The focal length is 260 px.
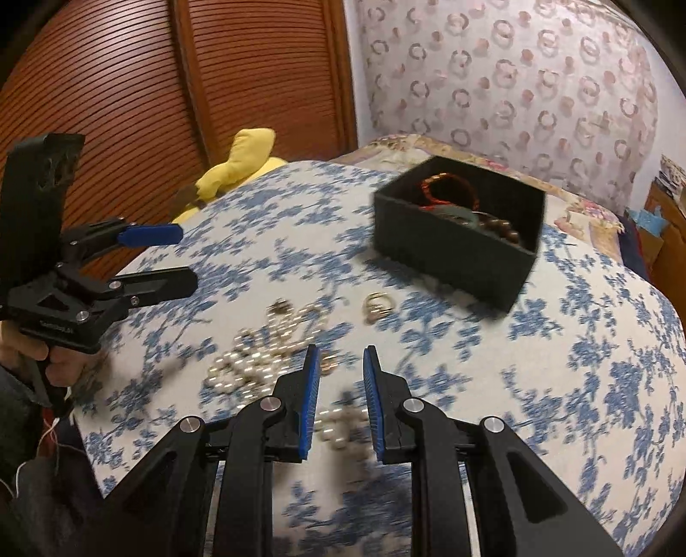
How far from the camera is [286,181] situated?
14.45 inches

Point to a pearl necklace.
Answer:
(257, 360)

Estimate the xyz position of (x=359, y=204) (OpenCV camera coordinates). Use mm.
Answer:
(20, -96, 290)

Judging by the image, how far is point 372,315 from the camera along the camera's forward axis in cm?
18.1

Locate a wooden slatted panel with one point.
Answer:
(129, 86)

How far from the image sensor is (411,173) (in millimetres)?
220

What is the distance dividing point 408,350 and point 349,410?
0.174 feet

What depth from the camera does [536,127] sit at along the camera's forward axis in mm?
1168

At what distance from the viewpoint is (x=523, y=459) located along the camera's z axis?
48 millimetres

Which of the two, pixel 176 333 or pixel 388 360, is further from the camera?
pixel 176 333

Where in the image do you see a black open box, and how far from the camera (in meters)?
[459,232], 0.156 meters

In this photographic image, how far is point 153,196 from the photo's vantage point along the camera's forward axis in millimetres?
628

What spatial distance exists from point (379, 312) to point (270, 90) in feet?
3.229

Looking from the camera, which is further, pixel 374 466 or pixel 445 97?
pixel 445 97

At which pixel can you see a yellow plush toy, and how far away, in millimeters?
(240, 163), 541 millimeters

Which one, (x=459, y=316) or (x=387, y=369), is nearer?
(x=387, y=369)

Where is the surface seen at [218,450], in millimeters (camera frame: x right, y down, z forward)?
(-36, 48, 61)

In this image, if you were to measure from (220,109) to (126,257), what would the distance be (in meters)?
0.560

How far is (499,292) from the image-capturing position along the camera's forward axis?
0.530 feet

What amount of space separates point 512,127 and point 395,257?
190.9cm

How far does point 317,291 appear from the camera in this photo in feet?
0.665
